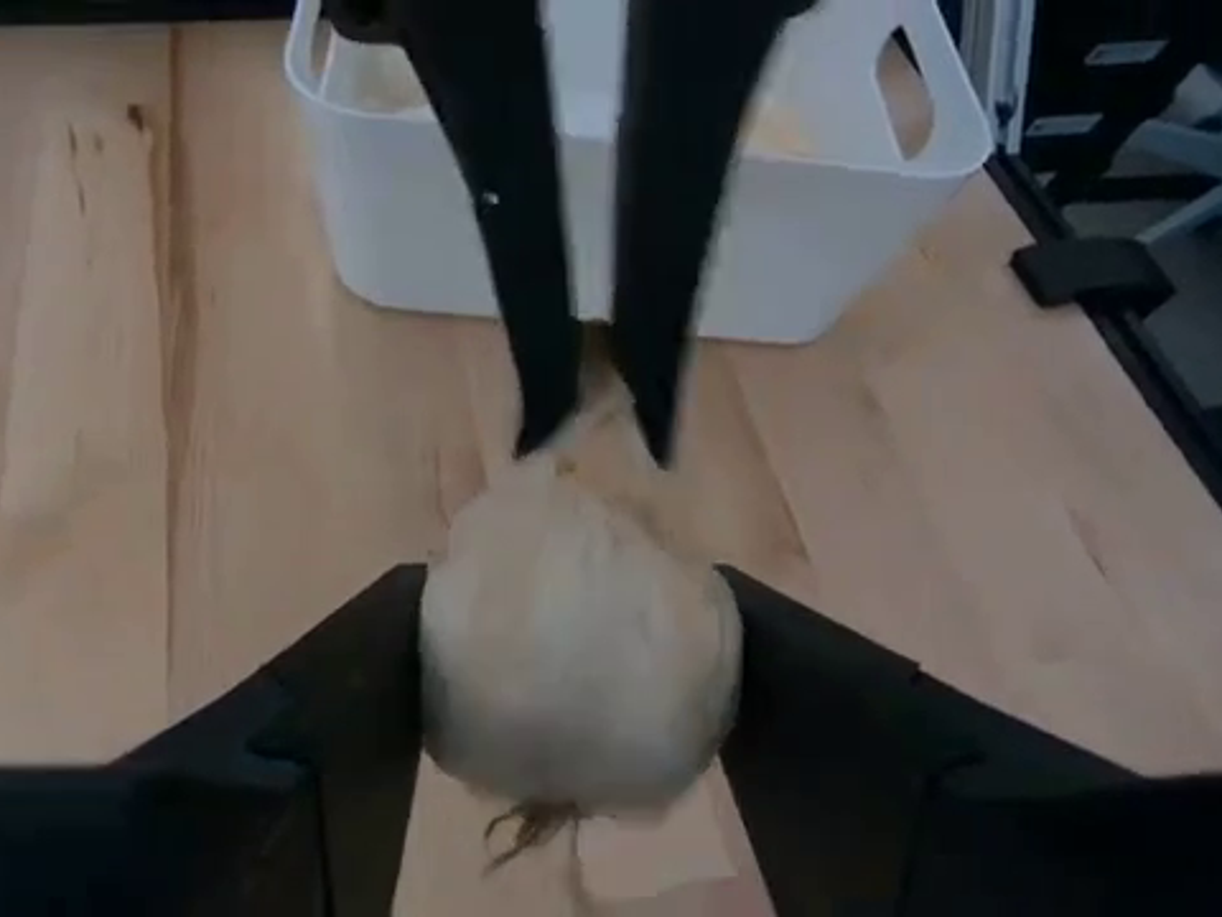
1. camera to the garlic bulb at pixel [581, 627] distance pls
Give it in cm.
About 8.5 centimeters from the camera.
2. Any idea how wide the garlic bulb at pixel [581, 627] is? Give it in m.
I'd put it at 0.035 meters.
